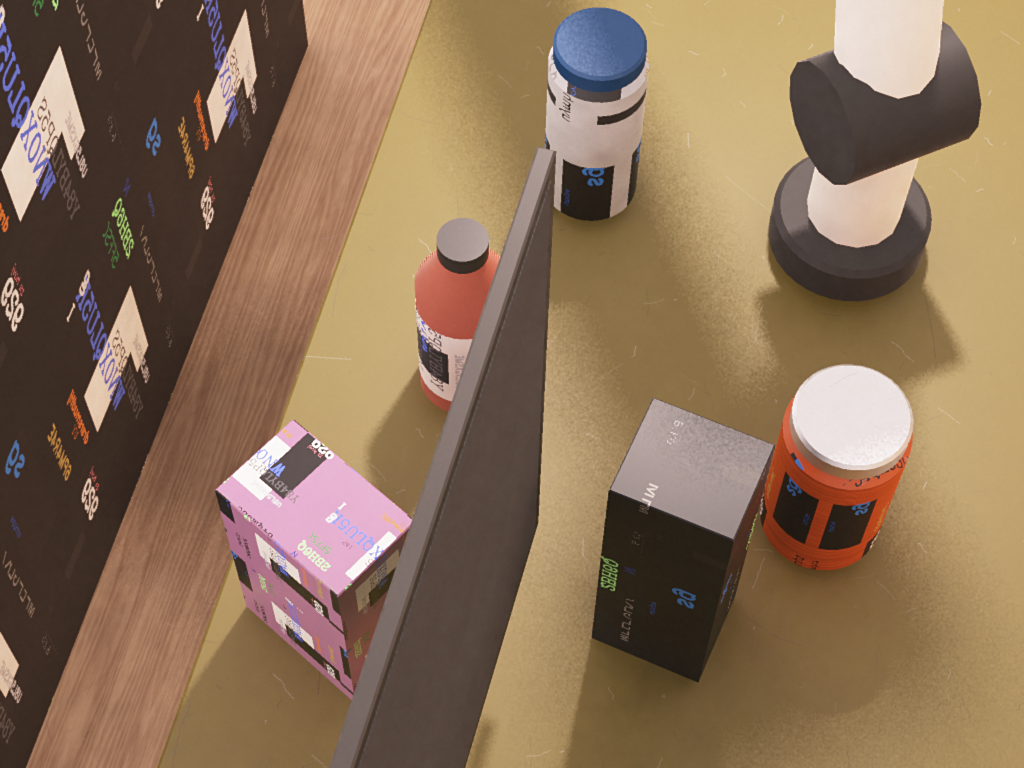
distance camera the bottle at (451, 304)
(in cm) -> 113 centimeters
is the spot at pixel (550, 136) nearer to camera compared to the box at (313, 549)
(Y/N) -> N
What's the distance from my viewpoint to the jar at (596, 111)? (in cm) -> 120 centimeters
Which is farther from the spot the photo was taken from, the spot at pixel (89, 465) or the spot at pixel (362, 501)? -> the spot at pixel (89, 465)
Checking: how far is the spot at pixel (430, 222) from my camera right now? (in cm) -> 131 centimeters
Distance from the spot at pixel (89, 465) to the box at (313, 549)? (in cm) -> 102 centimeters
